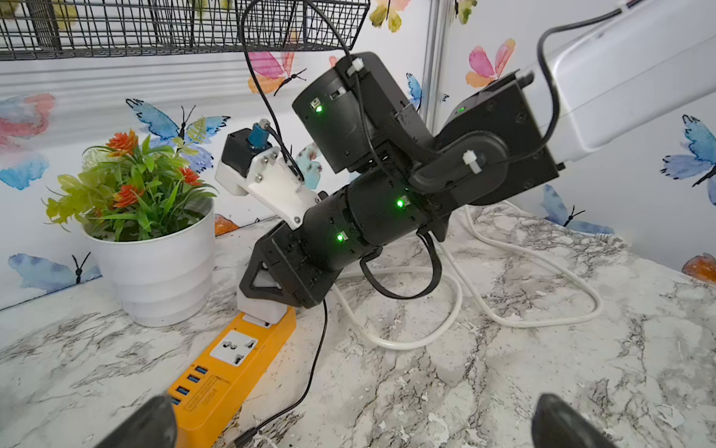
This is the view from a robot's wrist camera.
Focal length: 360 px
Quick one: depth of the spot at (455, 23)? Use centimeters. 76.0 cm or so.
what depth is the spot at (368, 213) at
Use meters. Maybe 0.253 m.
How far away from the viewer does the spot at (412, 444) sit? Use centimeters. Roughly 31.5 cm from the viewpoint.
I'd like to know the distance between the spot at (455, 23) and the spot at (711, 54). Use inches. ~26.9 in
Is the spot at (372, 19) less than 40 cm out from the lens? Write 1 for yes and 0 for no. 0
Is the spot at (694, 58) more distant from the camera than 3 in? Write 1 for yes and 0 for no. 1
